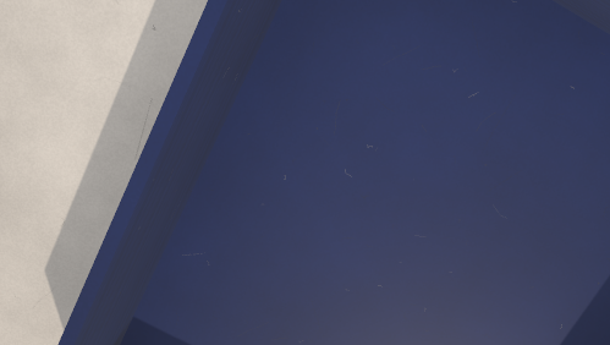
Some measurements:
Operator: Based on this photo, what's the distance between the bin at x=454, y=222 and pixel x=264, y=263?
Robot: About 0.069 m.
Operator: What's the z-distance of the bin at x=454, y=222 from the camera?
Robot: Estimated at 0.182 m.
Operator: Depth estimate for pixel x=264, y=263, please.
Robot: 0.199 m or so.
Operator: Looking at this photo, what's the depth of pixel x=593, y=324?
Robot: It's 0.180 m away.
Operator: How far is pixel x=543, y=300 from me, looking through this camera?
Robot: I'd estimate 0.182 m.
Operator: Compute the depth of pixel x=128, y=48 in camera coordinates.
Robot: Maybe 0.194 m.
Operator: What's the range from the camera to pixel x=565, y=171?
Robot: Roughly 0.172 m.
